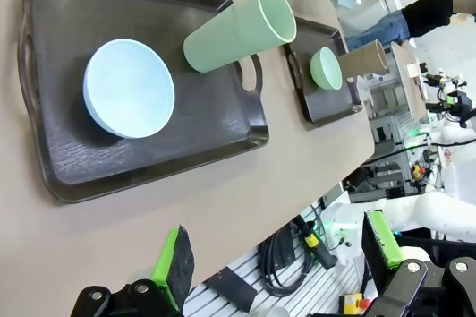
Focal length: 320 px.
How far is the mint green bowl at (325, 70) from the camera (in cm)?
83.5
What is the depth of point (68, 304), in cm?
26.4
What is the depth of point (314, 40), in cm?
94.3
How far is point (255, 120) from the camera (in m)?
0.634
